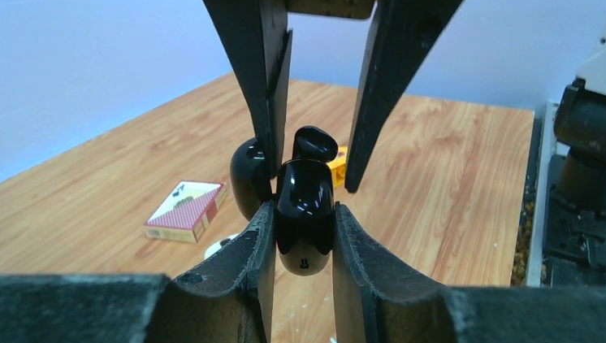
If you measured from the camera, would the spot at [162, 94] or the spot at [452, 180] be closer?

the spot at [452, 180]

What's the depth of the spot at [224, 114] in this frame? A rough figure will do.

Its depth is about 70 centimetres.

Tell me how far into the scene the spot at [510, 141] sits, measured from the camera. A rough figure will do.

About 53 centimetres.

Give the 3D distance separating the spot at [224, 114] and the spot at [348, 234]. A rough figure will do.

I'd say 63 centimetres.

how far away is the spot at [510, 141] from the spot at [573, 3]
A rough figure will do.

Best guess: 24 centimetres.

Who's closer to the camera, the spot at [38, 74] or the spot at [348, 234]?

The spot at [348, 234] is the nearer one.

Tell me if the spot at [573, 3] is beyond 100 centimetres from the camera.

no

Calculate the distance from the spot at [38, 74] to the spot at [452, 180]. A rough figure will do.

Somewhere around 67 centimetres.

